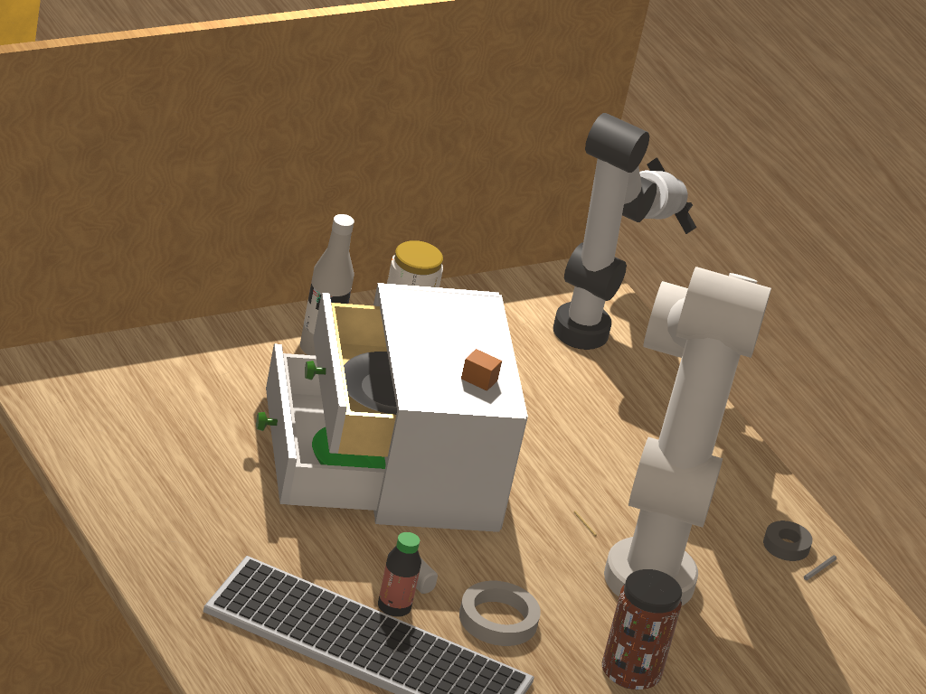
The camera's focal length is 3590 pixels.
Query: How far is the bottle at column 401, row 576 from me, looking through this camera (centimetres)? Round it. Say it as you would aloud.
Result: Four hundred eighty-five centimetres.
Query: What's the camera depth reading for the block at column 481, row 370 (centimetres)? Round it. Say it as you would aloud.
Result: Four hundred ninety-nine centimetres.
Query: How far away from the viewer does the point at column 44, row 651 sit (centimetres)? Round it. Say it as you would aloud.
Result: Five hundred seventy-one centimetres.
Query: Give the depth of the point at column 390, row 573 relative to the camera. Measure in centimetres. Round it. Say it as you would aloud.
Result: Four hundred eighty-five centimetres.
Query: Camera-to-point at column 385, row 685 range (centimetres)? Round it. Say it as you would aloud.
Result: Four hundred seventy-six centimetres.
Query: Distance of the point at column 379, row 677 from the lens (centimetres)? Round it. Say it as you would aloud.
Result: Four hundred seventy-six centimetres.
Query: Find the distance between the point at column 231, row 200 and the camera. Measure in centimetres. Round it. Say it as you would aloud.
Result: Five hundred thirty-three centimetres.
